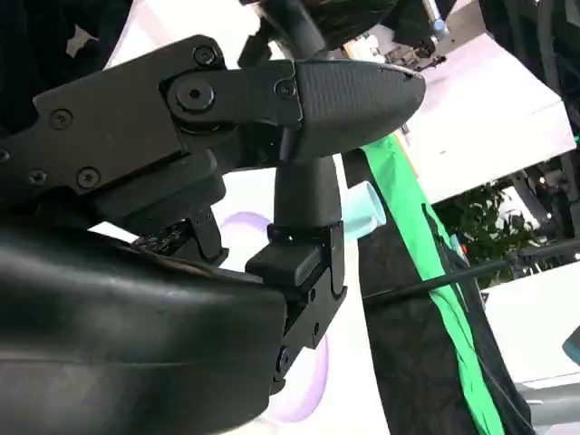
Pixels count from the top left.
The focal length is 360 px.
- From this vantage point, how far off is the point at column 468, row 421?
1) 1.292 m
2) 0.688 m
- 2
